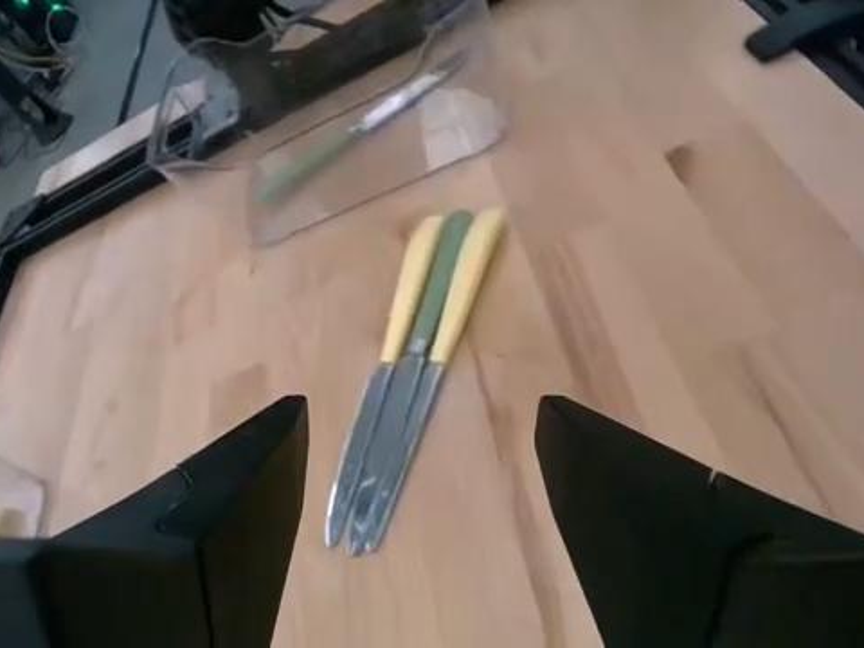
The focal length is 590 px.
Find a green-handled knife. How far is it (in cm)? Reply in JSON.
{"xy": [409, 368], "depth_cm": 34.6}
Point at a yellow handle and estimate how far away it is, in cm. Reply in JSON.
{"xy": [425, 236], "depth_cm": 39.4}
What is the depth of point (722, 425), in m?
0.25
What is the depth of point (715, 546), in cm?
6.1
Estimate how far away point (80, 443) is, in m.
0.46
